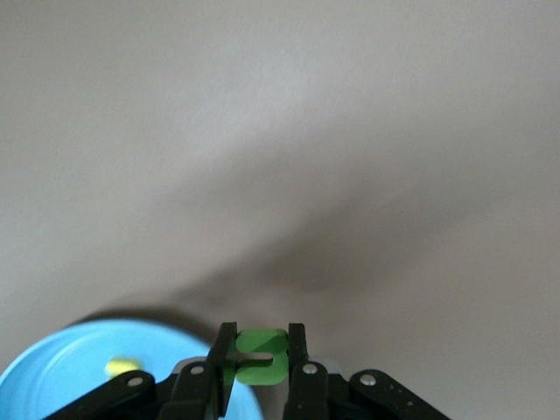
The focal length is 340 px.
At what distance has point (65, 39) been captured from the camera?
0.211 m

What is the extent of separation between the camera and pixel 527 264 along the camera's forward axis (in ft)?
0.823

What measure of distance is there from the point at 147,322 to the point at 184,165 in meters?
0.121

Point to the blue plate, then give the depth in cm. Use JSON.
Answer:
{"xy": [88, 367], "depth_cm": 24.8}

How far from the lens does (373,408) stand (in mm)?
99

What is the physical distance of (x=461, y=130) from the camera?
229mm

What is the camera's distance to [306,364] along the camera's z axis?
11.9 cm

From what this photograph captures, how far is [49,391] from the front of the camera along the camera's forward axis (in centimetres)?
25.0

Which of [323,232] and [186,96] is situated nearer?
[186,96]

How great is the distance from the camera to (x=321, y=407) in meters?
0.090

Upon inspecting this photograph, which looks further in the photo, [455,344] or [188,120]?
[455,344]

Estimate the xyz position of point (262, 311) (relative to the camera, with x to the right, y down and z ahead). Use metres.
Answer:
(-0.015, 0.073, 0.252)

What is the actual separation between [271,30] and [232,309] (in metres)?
0.193

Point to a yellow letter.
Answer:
[122, 365]

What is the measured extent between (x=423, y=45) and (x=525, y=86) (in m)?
0.075

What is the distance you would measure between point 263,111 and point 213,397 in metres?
0.170

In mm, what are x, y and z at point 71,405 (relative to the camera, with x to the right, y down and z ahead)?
(-61, 56, 97)

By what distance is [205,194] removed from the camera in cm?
23.3
